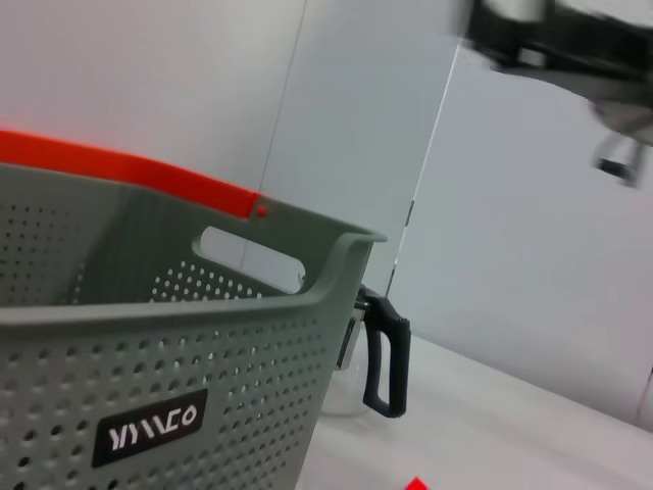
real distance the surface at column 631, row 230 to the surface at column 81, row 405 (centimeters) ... 80.1
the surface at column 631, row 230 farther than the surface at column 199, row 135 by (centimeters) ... 26.7
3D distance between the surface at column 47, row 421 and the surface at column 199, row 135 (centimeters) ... 39.4
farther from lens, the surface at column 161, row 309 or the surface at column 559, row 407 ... surface at column 559, row 407
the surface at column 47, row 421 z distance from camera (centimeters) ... 22.3
